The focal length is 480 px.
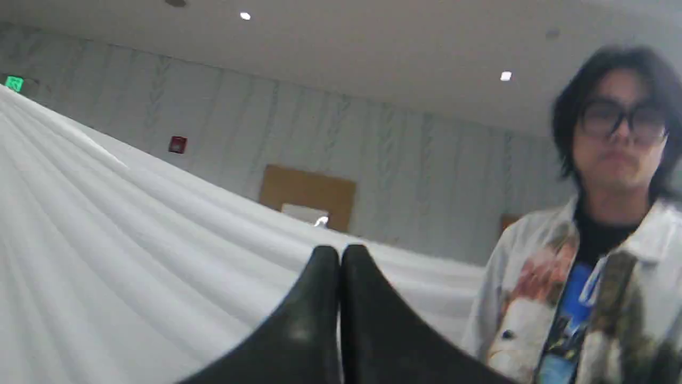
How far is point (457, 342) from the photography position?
118.8 cm

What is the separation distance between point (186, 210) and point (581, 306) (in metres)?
0.841

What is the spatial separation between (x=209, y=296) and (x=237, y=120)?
134.15 inches

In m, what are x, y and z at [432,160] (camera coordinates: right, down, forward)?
(0.896, -0.035, 4.434)

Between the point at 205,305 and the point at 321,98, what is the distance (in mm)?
3558

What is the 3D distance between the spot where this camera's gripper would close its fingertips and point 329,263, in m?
0.020

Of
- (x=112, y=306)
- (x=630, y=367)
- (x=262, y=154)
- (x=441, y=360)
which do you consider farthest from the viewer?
(x=262, y=154)

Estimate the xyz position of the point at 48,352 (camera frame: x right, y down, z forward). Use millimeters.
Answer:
(-608, 399, 1024)

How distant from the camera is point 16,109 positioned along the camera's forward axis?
3.595 ft

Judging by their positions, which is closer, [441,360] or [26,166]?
[441,360]

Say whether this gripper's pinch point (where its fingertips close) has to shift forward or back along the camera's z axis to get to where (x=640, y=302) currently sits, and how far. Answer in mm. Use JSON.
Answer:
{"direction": "forward", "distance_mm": 669}

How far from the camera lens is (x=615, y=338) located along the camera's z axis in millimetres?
781

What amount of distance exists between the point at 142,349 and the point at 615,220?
98.9 centimetres

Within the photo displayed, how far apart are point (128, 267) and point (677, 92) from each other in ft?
3.698

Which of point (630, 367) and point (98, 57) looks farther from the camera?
point (98, 57)

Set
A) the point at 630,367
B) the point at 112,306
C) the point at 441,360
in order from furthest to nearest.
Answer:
the point at 112,306
the point at 630,367
the point at 441,360

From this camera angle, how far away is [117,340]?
104.5 cm

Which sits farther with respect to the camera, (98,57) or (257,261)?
(98,57)

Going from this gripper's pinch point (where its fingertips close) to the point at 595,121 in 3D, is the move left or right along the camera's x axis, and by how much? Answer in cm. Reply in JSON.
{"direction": "right", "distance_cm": 45.2}

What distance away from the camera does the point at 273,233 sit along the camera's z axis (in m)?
1.176

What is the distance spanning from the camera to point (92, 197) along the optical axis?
109.2cm

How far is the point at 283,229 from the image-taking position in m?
1.185

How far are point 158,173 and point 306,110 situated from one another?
3.398 metres

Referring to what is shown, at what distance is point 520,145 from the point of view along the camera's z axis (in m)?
4.575

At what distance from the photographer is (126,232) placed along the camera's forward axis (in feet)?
3.592

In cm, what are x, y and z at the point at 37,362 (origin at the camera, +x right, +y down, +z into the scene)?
(-63.0, 42.0, 101.9)

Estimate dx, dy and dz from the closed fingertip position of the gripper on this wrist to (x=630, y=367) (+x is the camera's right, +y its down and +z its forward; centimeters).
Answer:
(46.0, 28.9, 63.3)
